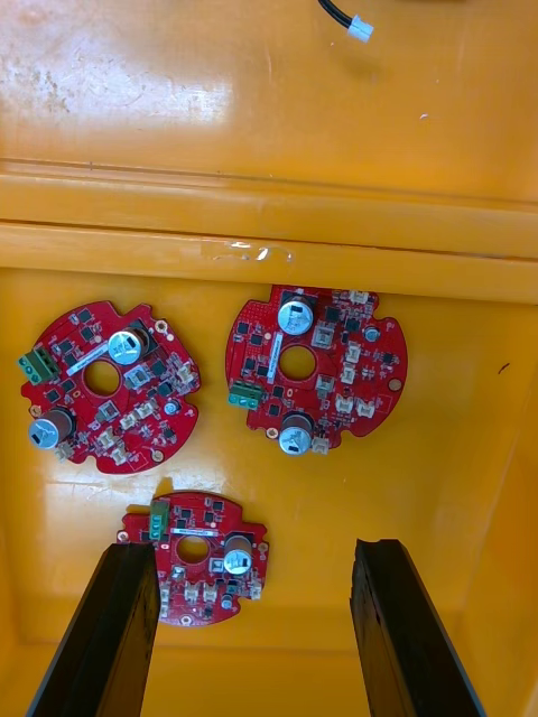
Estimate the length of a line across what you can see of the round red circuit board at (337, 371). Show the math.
Actual size ≈ 9.1 cm
Edges: (225, 363), (405, 377)
Size in the image = √((405 - 225)² + (377 - 363)²) = 181 px
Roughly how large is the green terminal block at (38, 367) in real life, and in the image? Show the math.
Actual size ≈ 1.7 cm
Edges: (29, 352), (48, 381)
Size in the image = √((48 - 29)² + (381 - 352)²) = 35 px
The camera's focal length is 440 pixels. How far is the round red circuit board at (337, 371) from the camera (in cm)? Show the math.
Depth = focal length · actual size / size in the image = 440 · 9.1 / 181 = 22.1 cm
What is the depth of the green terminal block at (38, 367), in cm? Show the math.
Depth = focal length · actual size / size in the image = 440 · 1.7 / 35 = 21.4 cm
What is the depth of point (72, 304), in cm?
22.1
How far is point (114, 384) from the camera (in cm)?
23.0
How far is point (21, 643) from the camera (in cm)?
29.9
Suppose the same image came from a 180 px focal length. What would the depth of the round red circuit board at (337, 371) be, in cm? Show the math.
Depth = focal length · actual size / size in the image = 180 · 9.1 / 181 = 9.0 cm
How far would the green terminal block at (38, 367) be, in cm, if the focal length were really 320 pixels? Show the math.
Depth = focal length · actual size / size in the image = 320 · 1.7 / 35 = 15.5 cm
